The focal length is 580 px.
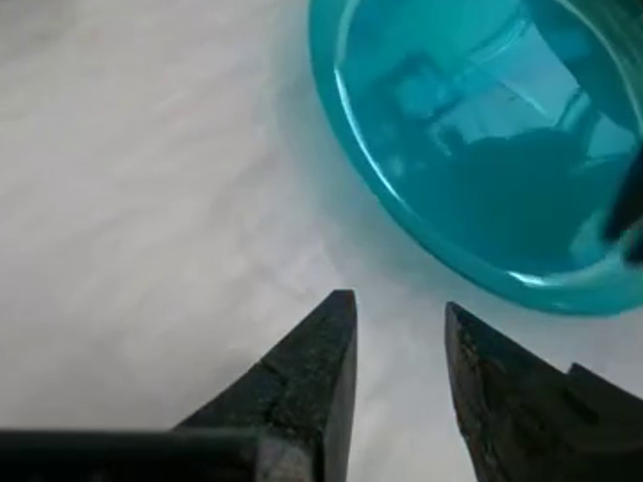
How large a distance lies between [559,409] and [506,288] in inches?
4.42

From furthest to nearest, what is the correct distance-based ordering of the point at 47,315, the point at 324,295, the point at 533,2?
1. the point at 533,2
2. the point at 324,295
3. the point at 47,315

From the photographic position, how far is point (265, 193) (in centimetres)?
15.7

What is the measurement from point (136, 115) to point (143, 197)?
0.023 metres

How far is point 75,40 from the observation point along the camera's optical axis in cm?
15.3

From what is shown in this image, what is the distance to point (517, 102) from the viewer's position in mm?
202

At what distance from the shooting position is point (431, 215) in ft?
0.548

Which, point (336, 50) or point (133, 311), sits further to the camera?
point (336, 50)

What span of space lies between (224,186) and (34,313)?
0.054 meters

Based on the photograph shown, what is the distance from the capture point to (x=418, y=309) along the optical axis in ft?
0.529

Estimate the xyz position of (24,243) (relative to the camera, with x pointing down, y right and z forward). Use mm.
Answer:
(0, -67, 133)

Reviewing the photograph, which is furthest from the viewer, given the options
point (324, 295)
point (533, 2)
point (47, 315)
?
point (533, 2)

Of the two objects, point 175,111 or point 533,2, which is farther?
point 533,2

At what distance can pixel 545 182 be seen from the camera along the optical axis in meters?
0.196

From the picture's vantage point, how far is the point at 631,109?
211 mm

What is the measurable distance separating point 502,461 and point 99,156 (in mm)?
116

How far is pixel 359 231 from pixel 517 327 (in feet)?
0.181

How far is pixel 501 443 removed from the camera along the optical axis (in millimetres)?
79

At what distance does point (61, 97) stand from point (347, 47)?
0.276 ft

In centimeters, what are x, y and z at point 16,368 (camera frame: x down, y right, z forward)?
(2.7, -6.4, 12.5)

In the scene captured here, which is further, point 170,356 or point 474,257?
point 474,257

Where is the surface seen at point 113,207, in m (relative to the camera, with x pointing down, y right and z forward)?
(-0.008, -0.051, 0.142)

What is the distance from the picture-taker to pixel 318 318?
9.3cm
